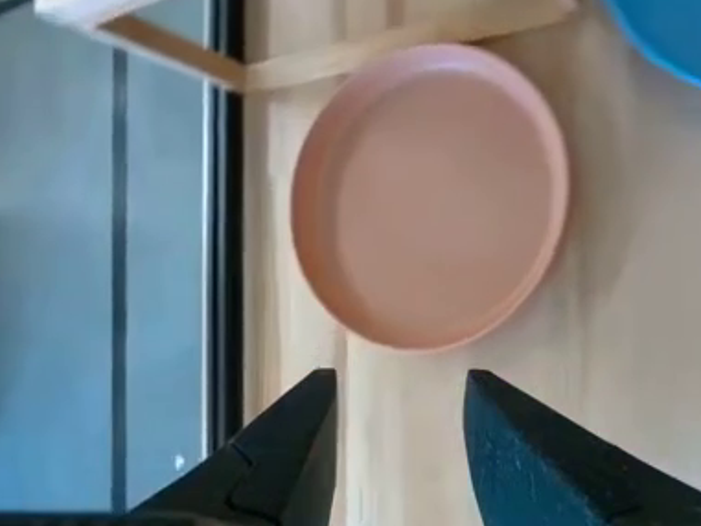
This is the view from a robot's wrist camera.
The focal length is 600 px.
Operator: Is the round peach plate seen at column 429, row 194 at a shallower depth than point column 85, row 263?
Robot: Yes.
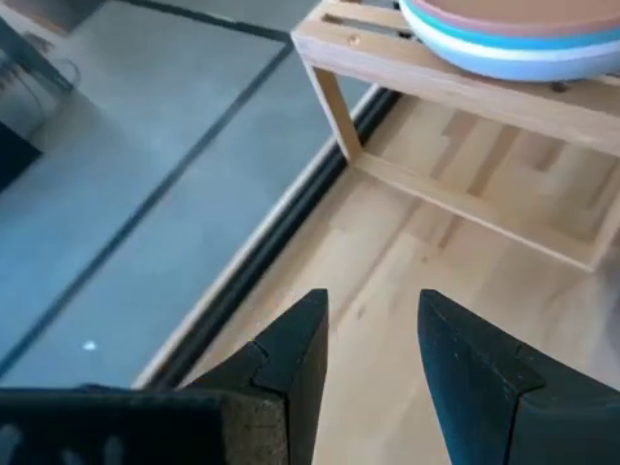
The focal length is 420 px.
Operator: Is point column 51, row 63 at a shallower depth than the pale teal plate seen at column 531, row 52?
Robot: No.
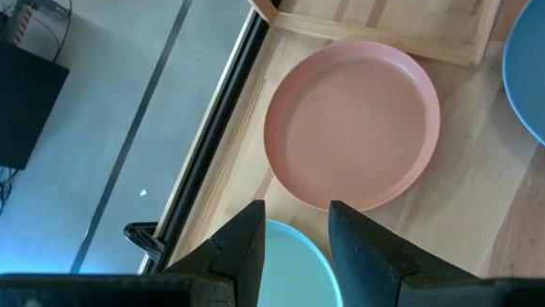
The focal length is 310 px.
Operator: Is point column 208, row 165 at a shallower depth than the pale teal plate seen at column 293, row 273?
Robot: No.
